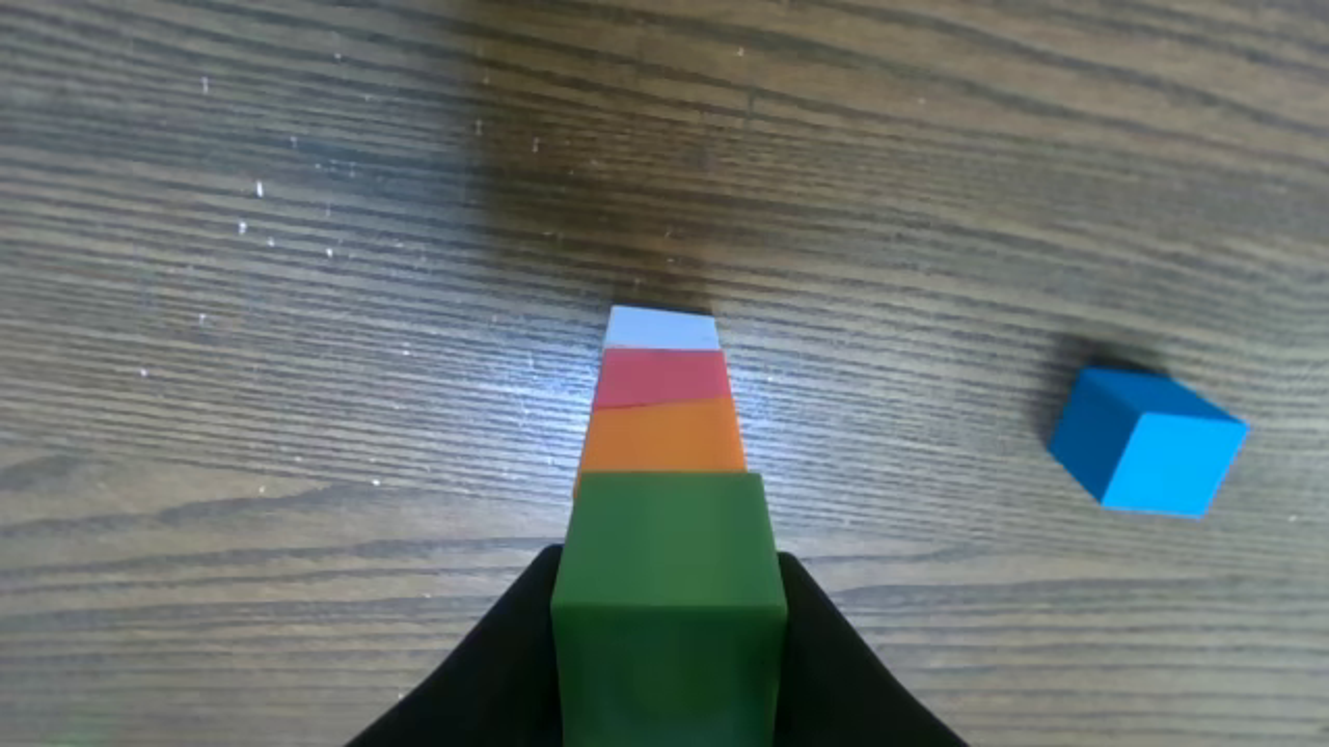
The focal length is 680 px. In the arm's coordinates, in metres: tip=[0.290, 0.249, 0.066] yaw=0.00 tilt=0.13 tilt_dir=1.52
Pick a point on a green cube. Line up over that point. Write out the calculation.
Green cube: at (671, 611)
Where the gripper would land: (663, 589)
Offset right in the picture ≈ 0.000 m
Offset up in the picture ≈ 0.015 m (as if seen from straight overhead; perspective puts the point's pixel below the landing spot)
Picture right, in the arm's axes = (cos(yaw), sin(yaw)) = (cos(0.00), sin(0.00)) = (1.000, 0.000)
Picture up, in the arm's axes = (-sin(yaw), cos(yaw)) = (0.000, 1.000)
Move = offset right × picture right + offset up × picture up = 0.000 × (1.000, 0.000) + 0.015 × (0.000, 1.000) = (0.000, 0.015) m
Goal = tip + move = (0.290, 0.249) + (0.000, 0.015) = (0.290, 0.264) m
Length of the move = √(0.000² + 0.015²) = 0.015 m
Lined up to begin with (within 0.02 m)? 0.015 < 0.02, so yes
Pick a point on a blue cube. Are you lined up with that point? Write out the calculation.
Blue cube: at (1147, 443)
Where the gripper would land: (663, 589)
Offset right in the picture ≈ 0.111 m
Offset up in the picture ≈ -0.002 m
Picture right, in the arm's axes = (cos(yaw), sin(yaw)) = (cos(0.00), sin(0.00)) = (1.000, 0.000)
Picture up, in the arm's axes = (-sin(yaw), cos(yaw)) = (0.000, 1.000)
Move = offset right × picture right + offset up × picture up = 0.111 × (1.000, 0.000) + (-0.002) × (0.000, 1.000) = (0.111, -0.002) m
Goal = tip + move = (0.290, 0.249) + (0.111, -0.002) = (0.401, 0.247) m
Length of the move = √(0.111² + (-0.002)²) = 0.111 m
Lined up (within 0.02 m)? 0.111 ≥ 0.02, so no
